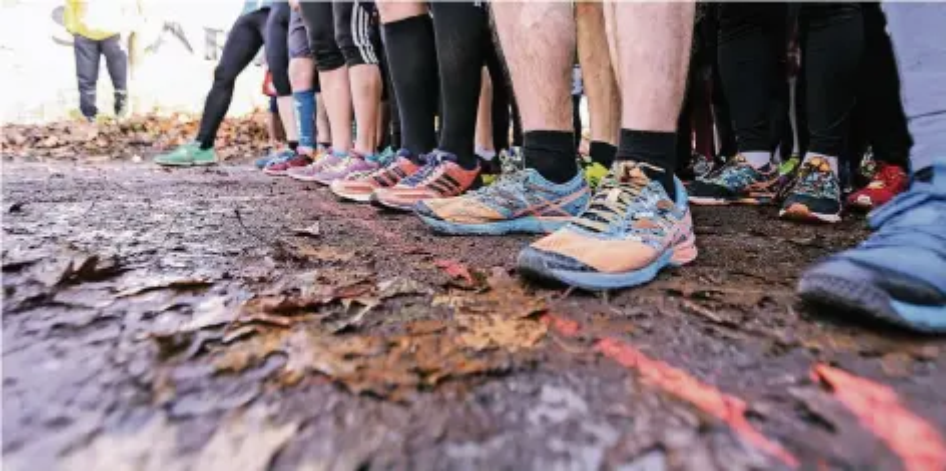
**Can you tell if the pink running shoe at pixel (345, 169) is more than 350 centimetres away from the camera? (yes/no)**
No

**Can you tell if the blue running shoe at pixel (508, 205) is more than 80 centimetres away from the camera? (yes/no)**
Yes

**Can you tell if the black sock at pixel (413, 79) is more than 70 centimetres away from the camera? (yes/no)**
Yes

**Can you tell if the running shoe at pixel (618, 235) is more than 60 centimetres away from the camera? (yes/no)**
Yes

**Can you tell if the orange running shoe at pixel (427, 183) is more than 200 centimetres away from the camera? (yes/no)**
No

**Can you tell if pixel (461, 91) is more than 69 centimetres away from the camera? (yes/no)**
Yes

